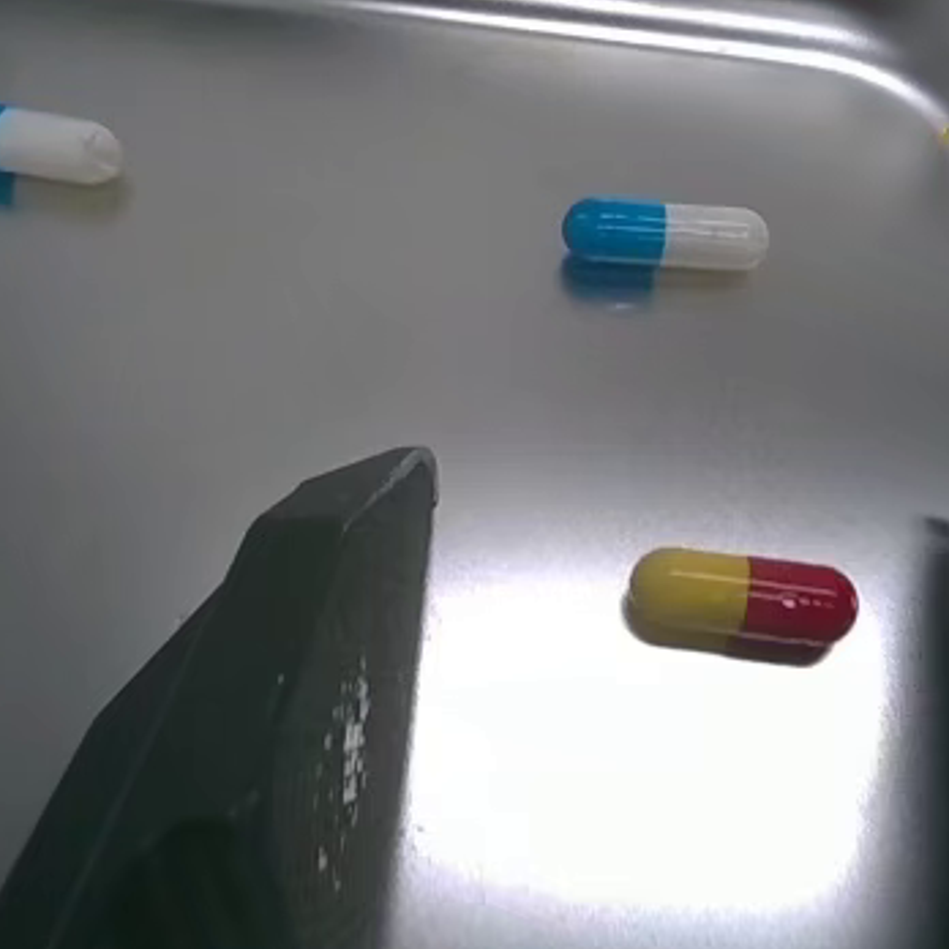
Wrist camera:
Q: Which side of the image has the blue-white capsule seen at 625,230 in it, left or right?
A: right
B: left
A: A
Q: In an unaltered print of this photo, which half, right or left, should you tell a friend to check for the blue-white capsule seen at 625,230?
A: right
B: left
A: A
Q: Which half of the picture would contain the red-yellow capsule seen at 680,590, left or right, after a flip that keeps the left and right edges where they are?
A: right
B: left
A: A
